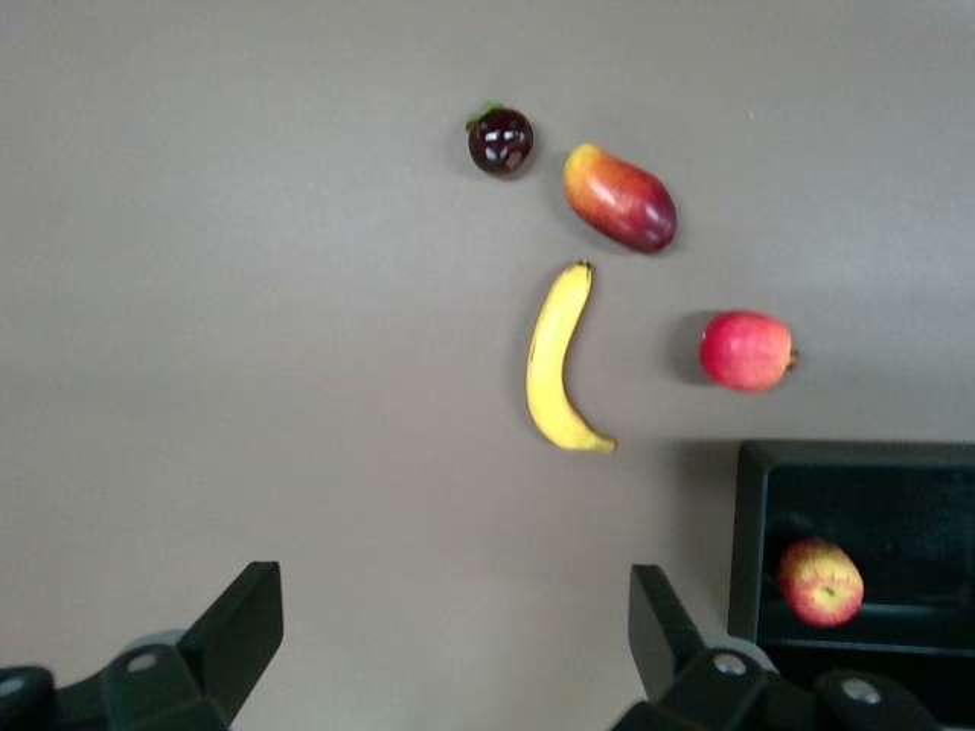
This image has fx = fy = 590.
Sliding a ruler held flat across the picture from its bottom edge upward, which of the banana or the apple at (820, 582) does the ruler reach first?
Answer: the apple
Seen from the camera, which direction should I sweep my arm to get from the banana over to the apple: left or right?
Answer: right
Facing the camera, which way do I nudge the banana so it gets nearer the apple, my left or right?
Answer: left
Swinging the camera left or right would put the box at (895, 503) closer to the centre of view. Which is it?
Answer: right
